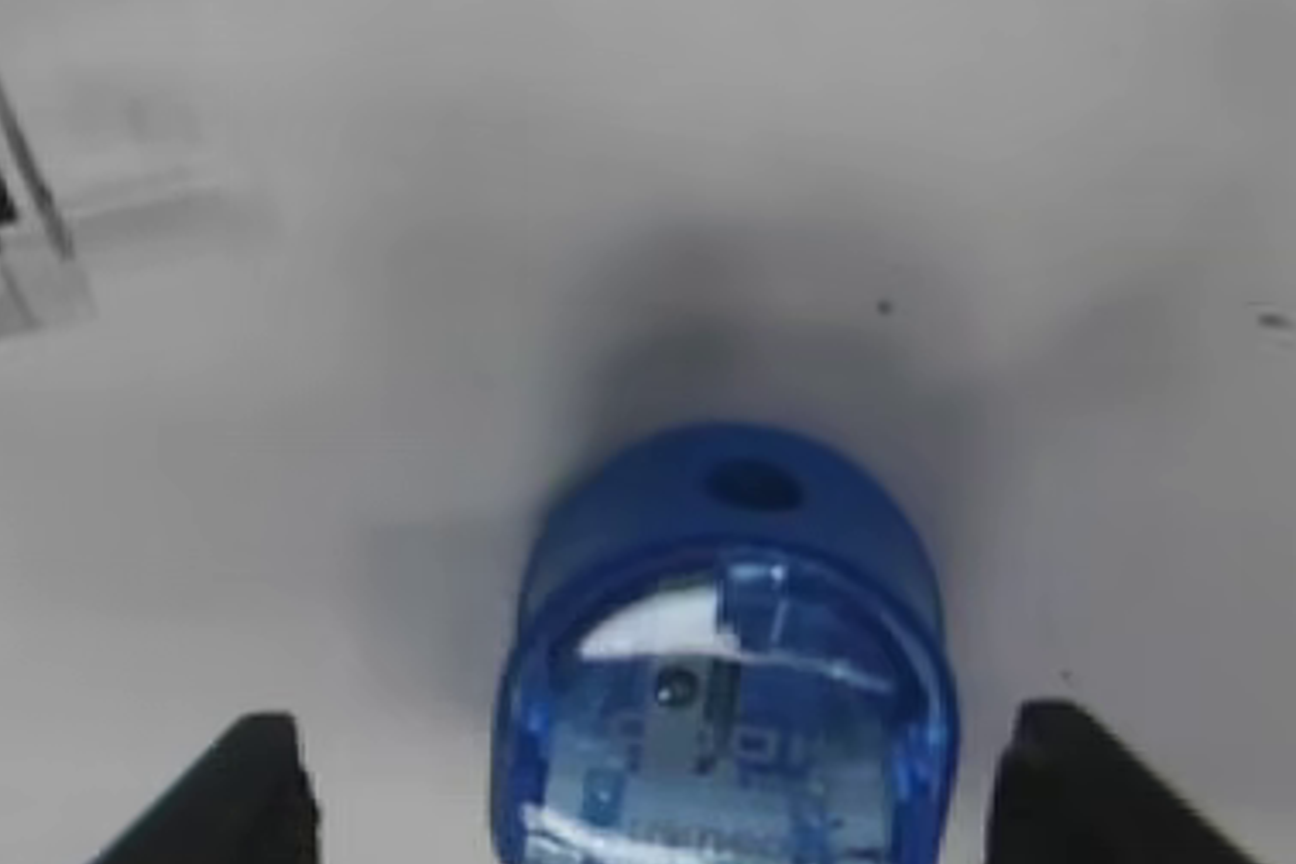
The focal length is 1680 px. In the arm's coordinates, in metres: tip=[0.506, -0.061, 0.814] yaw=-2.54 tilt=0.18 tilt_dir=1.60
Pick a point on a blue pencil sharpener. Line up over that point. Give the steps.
Blue pencil sharpener: pixel (725, 728)
Where the gripper would land: (647, 719)
Offset right in the image ≈ 0.006 m
Offset up in the image ≈ 0.000 m
Image right, in the arm's axes = (cos(yaw), sin(yaw)) = (cos(-2.54), sin(-2.54)) = (-0.824, -0.566)
Image up, in the arm's axes = (-sin(yaw), cos(yaw)) = (0.566, -0.824)
Move = offset right · image right + offset up · image up = 0.006 · (-0.824, -0.566) + 0.000 · (0.566, -0.824) = (-0.005, -0.003) m
Goal = tip + move = (0.506, -0.061) + (-0.005, -0.003) = (0.501, -0.064) m
Length of the move = √((-0.005)² + (-0.003)²) = 0.006 m
Lined up before the move (within 0.02 m)? 0.006 < 0.02, so yes
